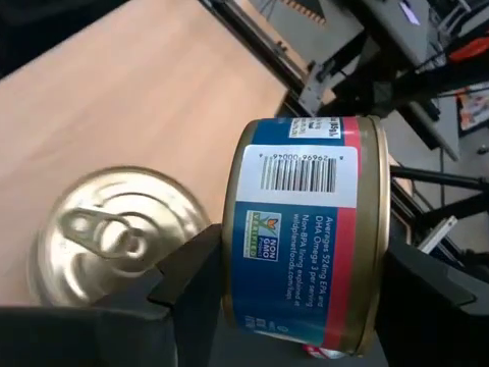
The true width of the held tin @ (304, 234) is 1.7 in.
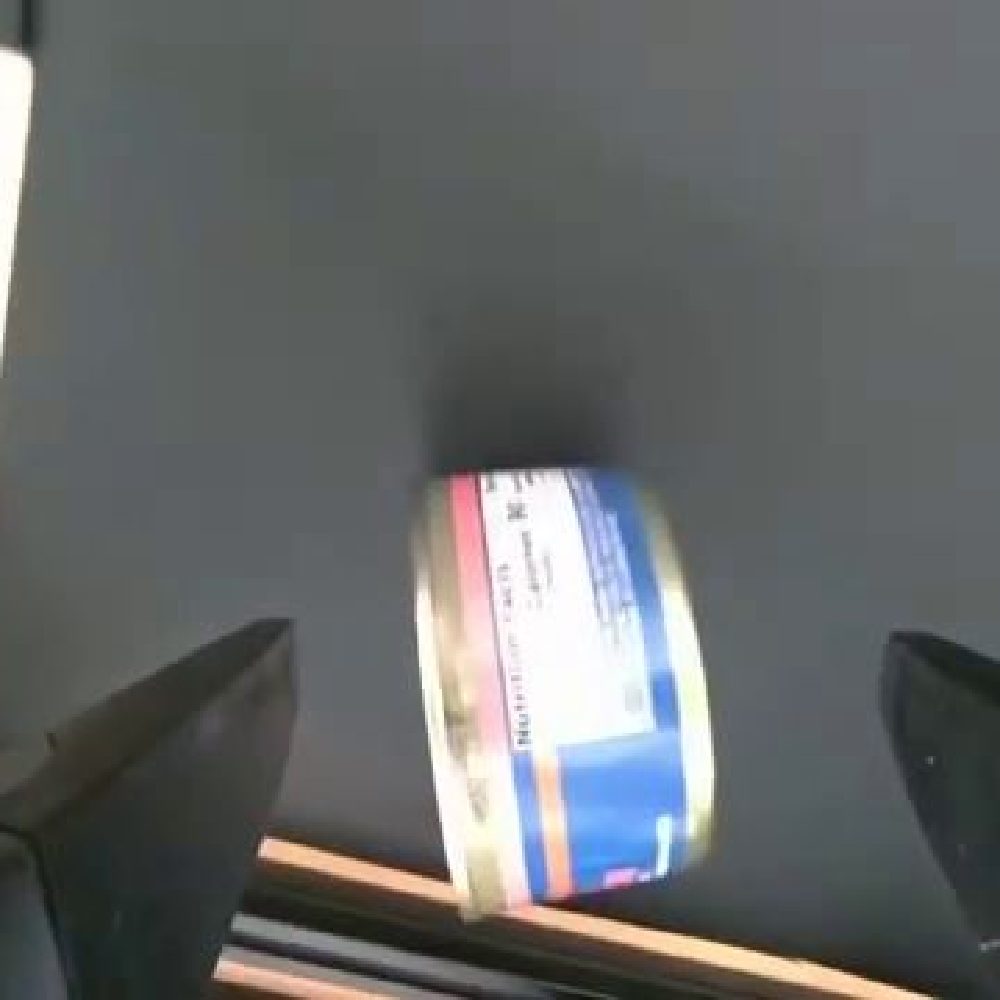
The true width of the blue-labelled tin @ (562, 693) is 1.8 in.
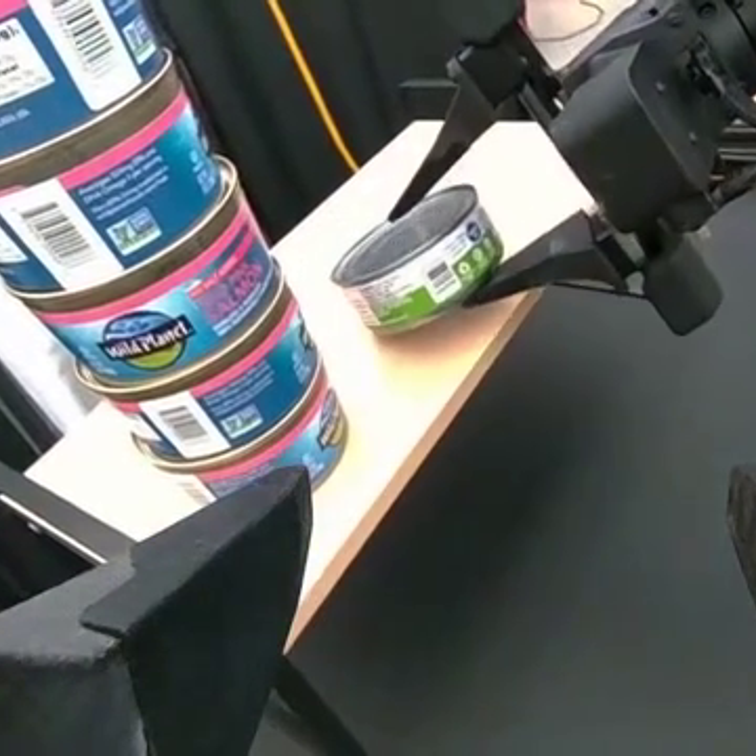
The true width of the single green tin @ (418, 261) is 3.0 in.
